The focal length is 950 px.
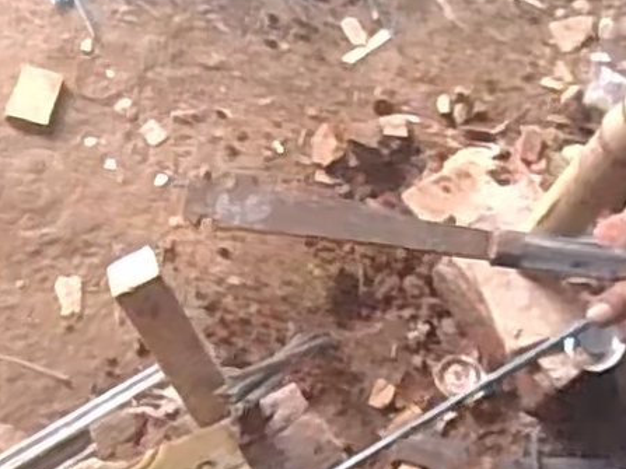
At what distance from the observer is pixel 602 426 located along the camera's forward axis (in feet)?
5.045

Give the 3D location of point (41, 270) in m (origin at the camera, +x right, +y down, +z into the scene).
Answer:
(-0.416, 0.055, 1.438)

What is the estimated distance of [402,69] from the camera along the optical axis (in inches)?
66.83

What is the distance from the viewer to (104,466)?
0.601m

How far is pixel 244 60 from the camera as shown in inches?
65.21

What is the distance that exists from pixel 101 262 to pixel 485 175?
0.626 metres

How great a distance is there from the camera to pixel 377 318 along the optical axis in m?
1.485

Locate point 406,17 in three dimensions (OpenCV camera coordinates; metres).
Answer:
(0.174, -0.405, 1.756)

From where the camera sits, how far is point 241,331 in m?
1.433

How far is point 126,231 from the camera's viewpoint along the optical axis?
4.850ft

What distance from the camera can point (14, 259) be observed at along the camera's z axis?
143.6cm

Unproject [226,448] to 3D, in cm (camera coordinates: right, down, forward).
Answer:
(-5.7, 13.8, 62.0)

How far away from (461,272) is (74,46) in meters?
0.751

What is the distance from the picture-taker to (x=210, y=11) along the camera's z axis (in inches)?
66.63
